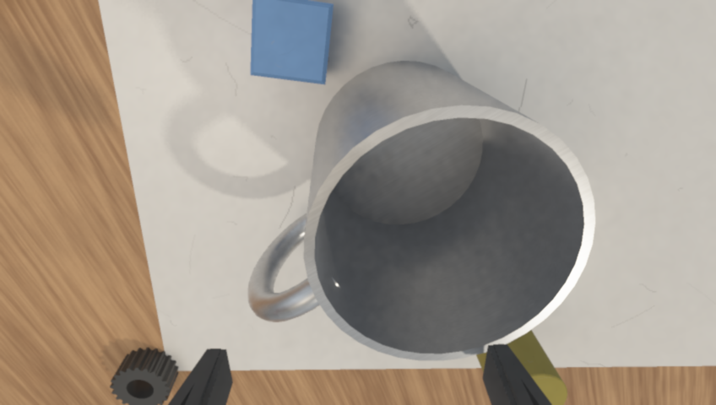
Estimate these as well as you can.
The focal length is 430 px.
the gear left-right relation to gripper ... left
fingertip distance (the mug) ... 10.1 cm
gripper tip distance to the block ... 11.3 cm
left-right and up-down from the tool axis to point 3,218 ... left: 17.1 cm; up: 0.2 cm
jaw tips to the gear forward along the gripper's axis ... 7.5 cm
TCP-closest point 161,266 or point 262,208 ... point 262,208
